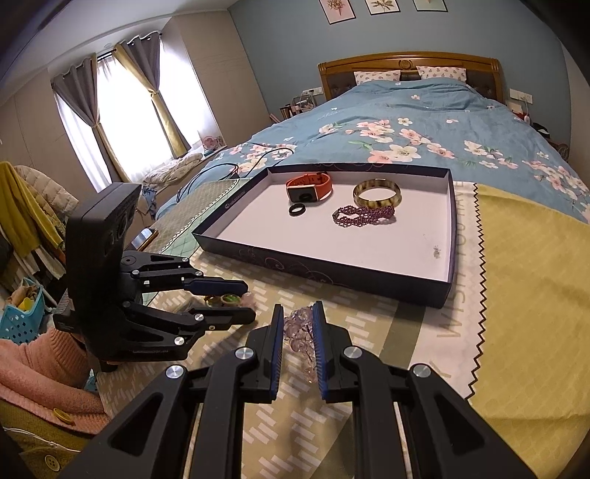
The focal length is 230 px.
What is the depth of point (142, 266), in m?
0.18
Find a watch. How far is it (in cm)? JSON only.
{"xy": [310, 186], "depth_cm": 28.6}
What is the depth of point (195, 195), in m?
0.50
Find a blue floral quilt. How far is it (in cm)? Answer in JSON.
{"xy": [437, 122], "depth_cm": 70.2}
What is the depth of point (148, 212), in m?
1.76
